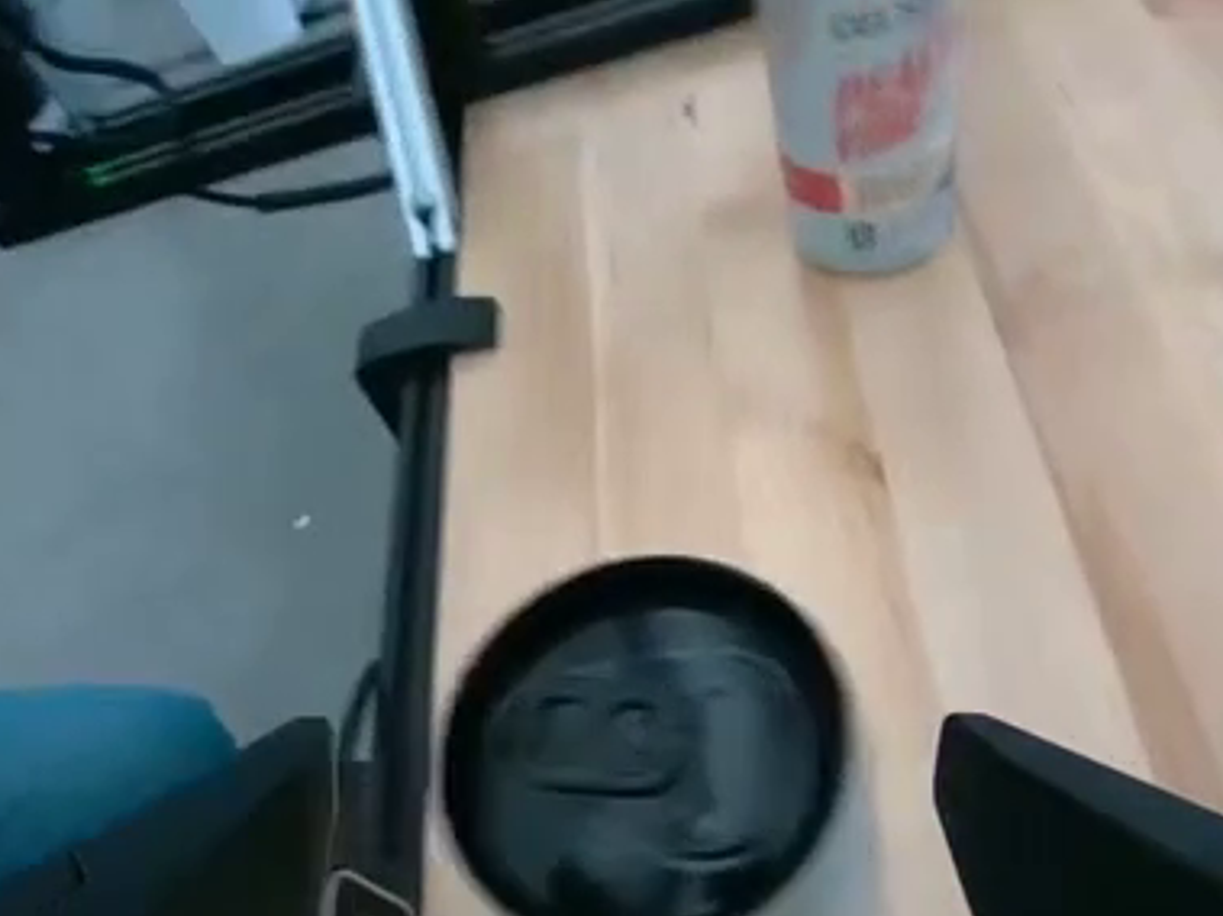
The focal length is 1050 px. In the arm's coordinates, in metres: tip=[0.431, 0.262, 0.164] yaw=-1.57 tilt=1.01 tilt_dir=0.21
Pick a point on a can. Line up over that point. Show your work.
Can: pixel (646, 778)
Where the gripper would land: (688, 814)
Offset right in the image ≈ -0.005 m
Offset up in the image ≈ 0.005 m
Image right, in the arm's axes = (cos(yaw), sin(yaw)) = (cos(-1.57), sin(-1.57)) = (0.001, -1.000)
Image up, in the arm's axes = (-sin(yaw), cos(yaw)) = (1.000, 0.001)
Move = offset right × image right + offset up × image up = -0.005 × (0.001, -1.000) + 0.005 × (1.000, 0.001) = (0.005, 0.005) m
Target = tip + move = (0.431, 0.262) + (0.005, 0.005) = (0.436, 0.267) m
Distance to move = √(0.005² + 0.005²) = 0.007 m
Already lined up (within 0.02 m)? 0.007 < 0.02, so yes
